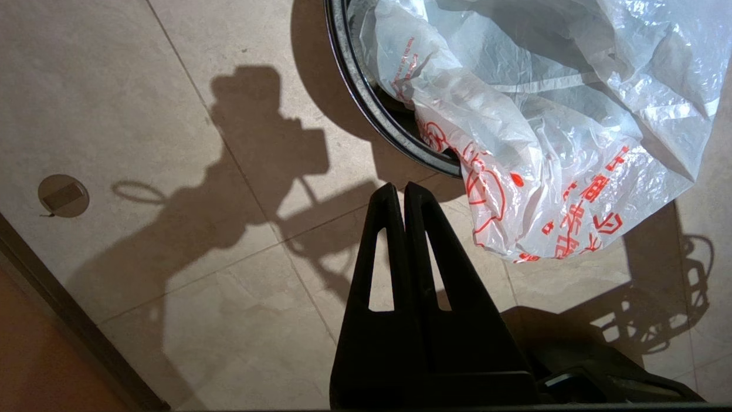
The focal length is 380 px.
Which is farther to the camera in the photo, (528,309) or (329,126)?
(528,309)

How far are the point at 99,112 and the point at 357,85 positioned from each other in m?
0.400

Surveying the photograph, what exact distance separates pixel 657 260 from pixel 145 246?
838 millimetres

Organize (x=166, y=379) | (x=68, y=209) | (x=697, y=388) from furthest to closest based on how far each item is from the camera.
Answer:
(x=697, y=388) > (x=166, y=379) > (x=68, y=209)

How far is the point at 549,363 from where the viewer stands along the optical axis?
0.571 meters

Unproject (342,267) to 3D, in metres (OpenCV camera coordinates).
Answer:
(-0.037, 0.094, 0.588)

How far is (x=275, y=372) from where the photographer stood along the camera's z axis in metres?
0.630

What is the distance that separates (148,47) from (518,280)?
2.078 ft

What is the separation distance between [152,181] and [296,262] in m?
0.226

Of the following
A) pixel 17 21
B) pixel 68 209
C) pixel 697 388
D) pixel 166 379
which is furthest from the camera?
pixel 697 388

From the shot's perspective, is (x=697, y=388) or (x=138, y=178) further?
(x=697, y=388)

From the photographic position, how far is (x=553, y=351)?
2.040 ft

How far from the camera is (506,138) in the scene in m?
0.262

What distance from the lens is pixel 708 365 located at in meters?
0.760

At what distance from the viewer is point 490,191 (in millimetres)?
256

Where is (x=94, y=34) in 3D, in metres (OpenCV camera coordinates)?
(-0.321, -0.202, 0.450)

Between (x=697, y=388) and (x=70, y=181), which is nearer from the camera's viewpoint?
(x=70, y=181)

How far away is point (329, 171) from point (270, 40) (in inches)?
7.18

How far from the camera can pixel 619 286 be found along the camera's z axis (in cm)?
66.9

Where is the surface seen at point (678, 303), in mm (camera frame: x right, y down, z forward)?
(583, 183, 699)

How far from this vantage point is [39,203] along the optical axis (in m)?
0.499

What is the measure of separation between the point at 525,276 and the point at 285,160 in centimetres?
43.4

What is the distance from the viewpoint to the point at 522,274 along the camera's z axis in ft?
2.079
